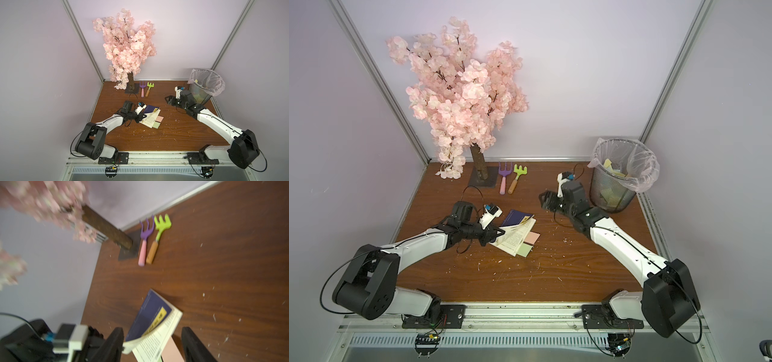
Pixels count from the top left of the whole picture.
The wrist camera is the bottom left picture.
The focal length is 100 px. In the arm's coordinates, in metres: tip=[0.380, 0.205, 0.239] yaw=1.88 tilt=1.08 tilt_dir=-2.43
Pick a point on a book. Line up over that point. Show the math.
Book: at (150, 314)
Going straight down, the gripper lands at: (198, 329)
Offset right in the image ≈ -0.135 m
Offset up in the image ≈ 0.040 m
Image right, in the arm's axes = (cos(yaw), sin(yaw)) = (cos(1.88), sin(1.88)) = (-0.304, 0.953)
Image up, in the arm's axes = (-sin(yaw), cos(yaw)) = (-0.953, -0.304)
Move = offset right · image right + offset up · image up = -0.135 · (-0.304, 0.953) + 0.040 · (-0.953, -0.304) = (0.003, -0.141) m
New position = tip + move = (0.380, 0.205) + (0.003, -0.141) = (0.383, 0.064) m
Distance to move = √(0.003² + (-0.141)²) = 0.141 m
Lined up to begin with (within 0.02 m)? 0.141 ≥ 0.02, so no
